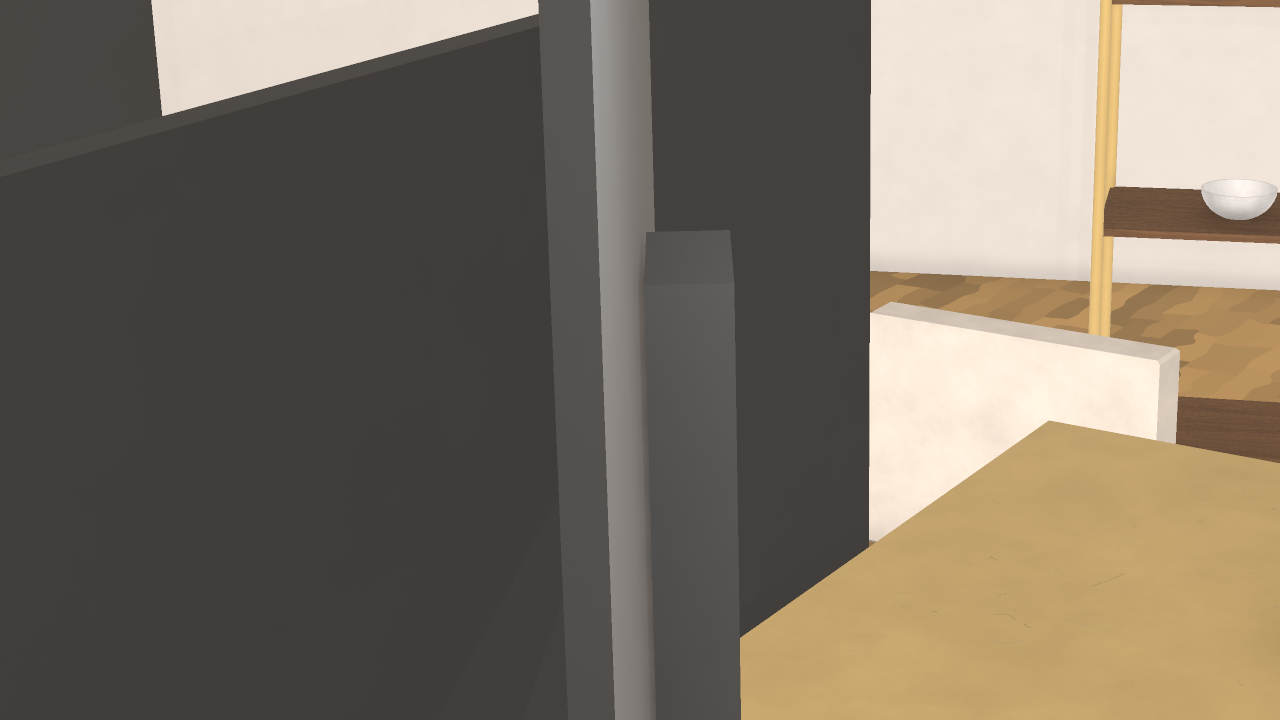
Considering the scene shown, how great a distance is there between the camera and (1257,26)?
3.617 m

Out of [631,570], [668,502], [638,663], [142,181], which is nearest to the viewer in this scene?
[631,570]

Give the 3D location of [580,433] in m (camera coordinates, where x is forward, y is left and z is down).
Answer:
(0.380, 0.010, 0.012)

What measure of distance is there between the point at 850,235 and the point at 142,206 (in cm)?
57.0

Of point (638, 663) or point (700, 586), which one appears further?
point (700, 586)

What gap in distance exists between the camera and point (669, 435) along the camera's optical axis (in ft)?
2.152

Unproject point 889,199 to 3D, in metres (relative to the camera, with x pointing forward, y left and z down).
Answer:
(3.859, -0.415, -0.267)

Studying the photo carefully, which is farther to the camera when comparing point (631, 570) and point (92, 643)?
point (92, 643)

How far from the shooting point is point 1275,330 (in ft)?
11.629

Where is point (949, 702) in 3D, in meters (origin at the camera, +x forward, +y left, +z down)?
(1.006, -0.134, 0.148)

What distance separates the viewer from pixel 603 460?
38.1 cm

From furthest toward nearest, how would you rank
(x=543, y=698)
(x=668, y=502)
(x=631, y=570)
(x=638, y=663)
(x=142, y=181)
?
1. (x=543, y=698)
2. (x=142, y=181)
3. (x=668, y=502)
4. (x=638, y=663)
5. (x=631, y=570)

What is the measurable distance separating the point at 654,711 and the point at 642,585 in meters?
0.134

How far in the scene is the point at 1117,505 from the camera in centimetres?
121.1

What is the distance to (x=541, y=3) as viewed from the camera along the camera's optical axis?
35.7 cm

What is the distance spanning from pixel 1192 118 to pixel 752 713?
2862mm

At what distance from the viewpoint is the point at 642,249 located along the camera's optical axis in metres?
0.706

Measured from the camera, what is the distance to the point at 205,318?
924mm

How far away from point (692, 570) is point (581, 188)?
31.6cm

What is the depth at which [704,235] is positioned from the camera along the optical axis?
0.688 meters

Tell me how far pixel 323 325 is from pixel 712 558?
0.359 meters

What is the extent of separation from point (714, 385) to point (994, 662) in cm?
43.4
